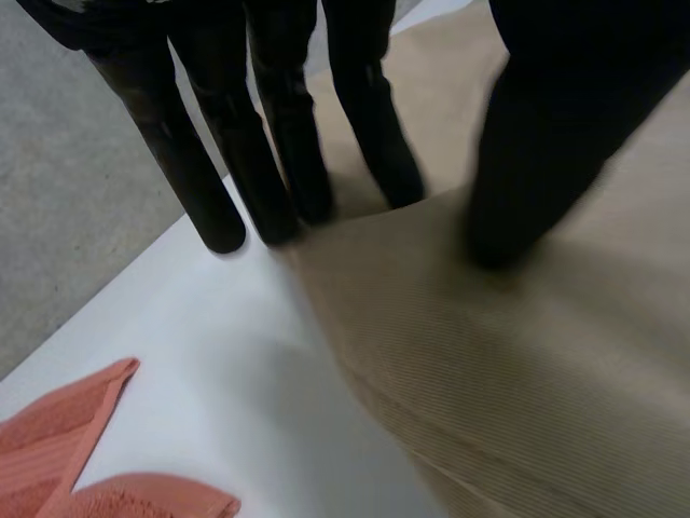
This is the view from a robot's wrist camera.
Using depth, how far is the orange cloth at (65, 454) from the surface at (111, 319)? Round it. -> ~16 cm
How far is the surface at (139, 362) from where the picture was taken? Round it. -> ~26 cm
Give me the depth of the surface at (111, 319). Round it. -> ~37 cm
